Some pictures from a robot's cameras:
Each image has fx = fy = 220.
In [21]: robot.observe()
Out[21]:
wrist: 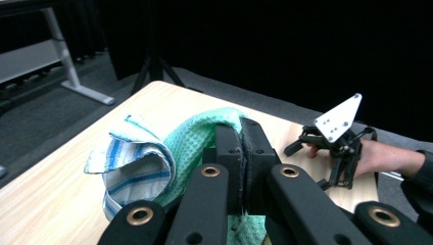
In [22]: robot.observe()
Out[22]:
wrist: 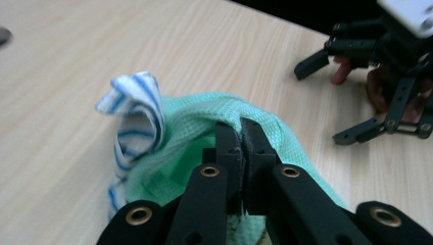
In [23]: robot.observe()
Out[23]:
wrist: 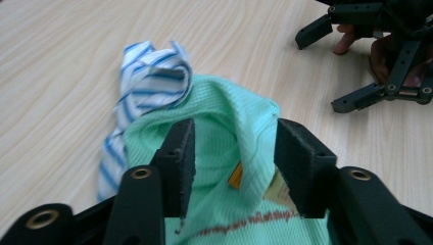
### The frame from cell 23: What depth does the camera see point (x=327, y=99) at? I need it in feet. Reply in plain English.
From where the picture was taken, point (x=327, y=99) is about 0.8 feet away.

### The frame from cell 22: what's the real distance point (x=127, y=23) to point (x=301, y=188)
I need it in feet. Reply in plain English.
The 3D distance between point (x=127, y=23) and point (x=301, y=188) comes to 1.0 feet.

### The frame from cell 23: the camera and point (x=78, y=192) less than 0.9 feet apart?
yes

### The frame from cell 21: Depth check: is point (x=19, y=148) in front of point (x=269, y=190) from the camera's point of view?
no

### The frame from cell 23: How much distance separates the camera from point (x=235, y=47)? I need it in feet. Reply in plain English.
The z-distance from the camera to point (x=235, y=47) is 0.8 feet.

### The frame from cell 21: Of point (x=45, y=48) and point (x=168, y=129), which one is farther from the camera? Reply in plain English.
Measured from the camera, the farther of point (x=168, y=129) and point (x=45, y=48) is point (x=45, y=48).

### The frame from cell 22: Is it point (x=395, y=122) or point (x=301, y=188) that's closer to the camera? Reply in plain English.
In the depth comparison of point (x=395, y=122) and point (x=301, y=188), the closer one is point (x=301, y=188).

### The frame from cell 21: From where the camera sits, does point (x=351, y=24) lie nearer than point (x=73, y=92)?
yes

